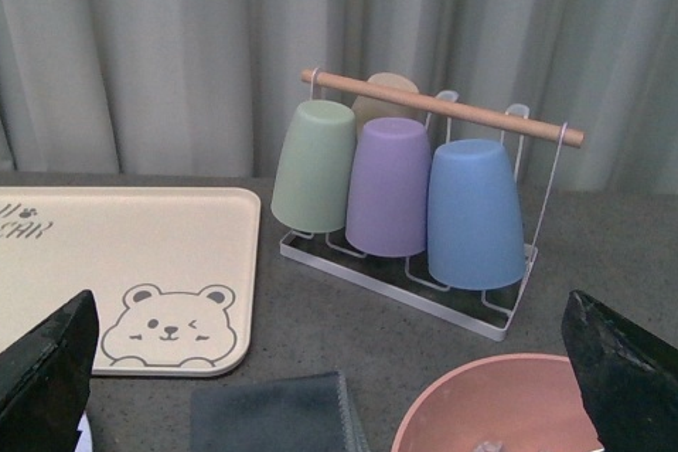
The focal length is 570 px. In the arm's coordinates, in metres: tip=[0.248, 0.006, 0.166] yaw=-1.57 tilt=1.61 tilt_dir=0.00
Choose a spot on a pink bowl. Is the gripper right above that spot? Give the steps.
Pink bowl: pixel (520, 398)
Spot straight below the gripper: below the image
Gap right in the image ≈ 0.135 m
Gap up in the image ≈ 0.161 m
Image right, in the arm's axes = (cos(yaw), sin(yaw)) = (cos(-1.57), sin(-1.57)) = (0.001, -1.000)
Image up, in the arm's axes = (-sin(yaw), cos(yaw)) = (1.000, 0.001)
Move = gap right × image right + gap up × image up = 0.135 × (0.001, -1.000) + 0.161 × (1.000, 0.001) = (0.161, -0.135) m
Goal = tip + move = (0.248, 0.006) + (0.161, -0.135) = (0.409, -0.129) m
Length of the move = √(0.161² + (-0.135)²) = 0.210 m
Lined up (within 0.02 m)? 0.210 ≥ 0.02, so no
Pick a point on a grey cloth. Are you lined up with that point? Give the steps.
Grey cloth: pixel (280, 444)
Spot straight below the gripper: below the image
Gap right in the image ≈ -0.012 m
Gap up in the image ≈ 0.174 m
Image right, in the arm's axes = (cos(yaw), sin(yaw)) = (cos(-1.57), sin(-1.57)) = (0.001, -1.000)
Image up, in the arm's axes = (-sin(yaw), cos(yaw)) = (1.000, 0.001)
Move = gap right × image right + gap up × image up = -0.012 × (0.001, -1.000) + 0.174 × (1.000, 0.001) = (0.174, 0.012) m
Goal = tip + move = (0.248, 0.006) + (0.174, 0.012) = (0.422, 0.018) m
Length of the move = √(0.174² + 0.012²) = 0.174 m
Lined up (within 0.02 m)? 0.174 ≥ 0.02, so no
